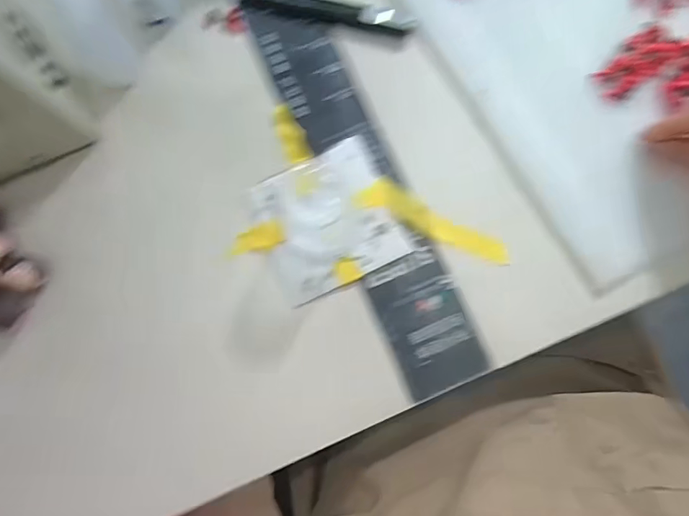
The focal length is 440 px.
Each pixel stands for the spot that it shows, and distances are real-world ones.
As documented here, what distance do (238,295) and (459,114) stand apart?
203 millimetres

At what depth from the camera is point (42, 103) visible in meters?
0.28

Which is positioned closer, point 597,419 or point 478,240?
point 597,419

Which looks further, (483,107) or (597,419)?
(483,107)

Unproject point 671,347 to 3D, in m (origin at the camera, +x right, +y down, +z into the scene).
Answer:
(0.698, 0.192, 0.935)

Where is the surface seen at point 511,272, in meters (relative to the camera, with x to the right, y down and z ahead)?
(0.113, 0.010, 0.297)

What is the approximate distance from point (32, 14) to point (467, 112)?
29.1cm

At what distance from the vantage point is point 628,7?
0.31 meters

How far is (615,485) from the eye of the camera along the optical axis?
0.18 m

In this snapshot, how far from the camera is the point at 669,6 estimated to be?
0.31 m

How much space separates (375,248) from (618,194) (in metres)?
0.17

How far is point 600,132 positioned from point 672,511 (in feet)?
0.76

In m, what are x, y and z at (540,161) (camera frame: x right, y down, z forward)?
(0.136, -0.067, 0.304)

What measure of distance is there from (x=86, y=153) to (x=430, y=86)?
10.12 inches

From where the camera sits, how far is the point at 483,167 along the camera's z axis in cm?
30.8

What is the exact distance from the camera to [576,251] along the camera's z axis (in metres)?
0.30

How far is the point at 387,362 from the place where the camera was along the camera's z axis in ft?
0.96

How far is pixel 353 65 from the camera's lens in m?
0.32

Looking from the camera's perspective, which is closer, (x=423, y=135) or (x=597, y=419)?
(x=597, y=419)

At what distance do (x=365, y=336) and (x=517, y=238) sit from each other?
4.85 inches

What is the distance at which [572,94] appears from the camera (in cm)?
30.5
